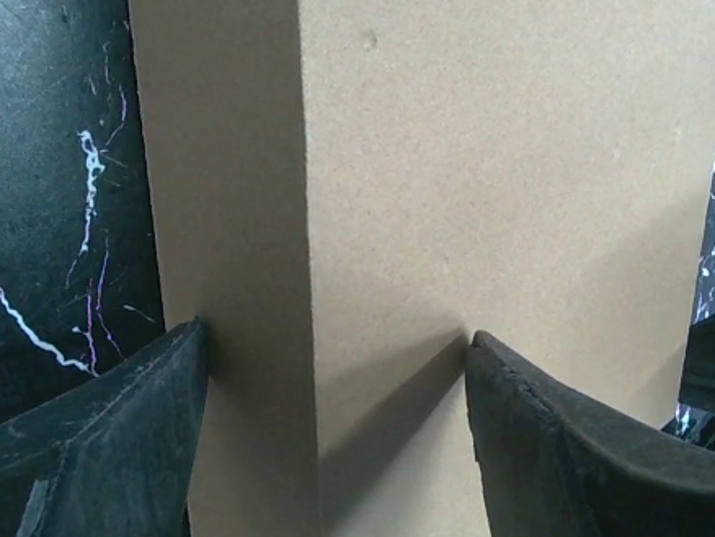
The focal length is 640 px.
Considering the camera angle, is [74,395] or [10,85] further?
[10,85]

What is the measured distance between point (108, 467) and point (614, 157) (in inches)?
5.68

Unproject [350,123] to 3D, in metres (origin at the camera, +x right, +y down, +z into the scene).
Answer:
(-0.001, -0.024, 0.107)

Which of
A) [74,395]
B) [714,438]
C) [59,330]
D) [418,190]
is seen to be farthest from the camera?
[714,438]

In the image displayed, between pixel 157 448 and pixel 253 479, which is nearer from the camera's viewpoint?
pixel 157 448

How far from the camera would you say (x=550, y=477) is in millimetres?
89

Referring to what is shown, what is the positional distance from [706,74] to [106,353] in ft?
0.636

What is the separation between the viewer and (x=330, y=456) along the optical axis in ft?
0.405

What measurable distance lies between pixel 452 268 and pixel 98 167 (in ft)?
0.270

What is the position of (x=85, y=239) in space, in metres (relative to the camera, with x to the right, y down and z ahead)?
(-0.062, -0.007, 0.144)

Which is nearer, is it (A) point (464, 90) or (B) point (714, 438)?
(A) point (464, 90)

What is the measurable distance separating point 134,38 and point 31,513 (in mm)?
100

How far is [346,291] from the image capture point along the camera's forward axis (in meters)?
0.116

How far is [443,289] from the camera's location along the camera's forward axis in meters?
0.134

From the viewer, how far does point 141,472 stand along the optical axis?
103 millimetres

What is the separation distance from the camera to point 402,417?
13.5 centimetres

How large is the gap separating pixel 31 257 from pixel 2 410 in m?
0.035

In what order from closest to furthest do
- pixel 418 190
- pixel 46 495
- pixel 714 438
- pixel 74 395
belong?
pixel 46 495, pixel 74 395, pixel 418 190, pixel 714 438

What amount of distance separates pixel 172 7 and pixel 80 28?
0.091 feet

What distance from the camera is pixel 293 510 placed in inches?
5.23

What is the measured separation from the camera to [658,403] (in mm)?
235

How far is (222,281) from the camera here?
0.131m

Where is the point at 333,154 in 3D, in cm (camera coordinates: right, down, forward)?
(-0.4, -1.9, 10.7)
